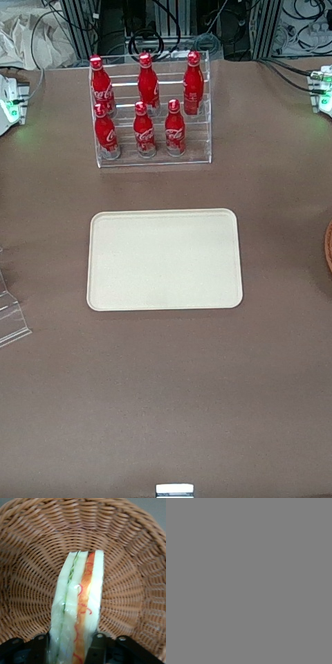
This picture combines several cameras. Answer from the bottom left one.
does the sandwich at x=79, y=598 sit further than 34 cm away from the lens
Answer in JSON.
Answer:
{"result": false}
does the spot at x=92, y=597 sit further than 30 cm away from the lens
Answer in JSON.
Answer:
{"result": false}
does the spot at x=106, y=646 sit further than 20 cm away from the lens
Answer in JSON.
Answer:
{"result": false}
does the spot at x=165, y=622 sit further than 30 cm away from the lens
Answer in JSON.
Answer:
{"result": false}
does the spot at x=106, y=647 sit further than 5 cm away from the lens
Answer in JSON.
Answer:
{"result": true}
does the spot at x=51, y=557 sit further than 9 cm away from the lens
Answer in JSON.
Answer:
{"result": true}
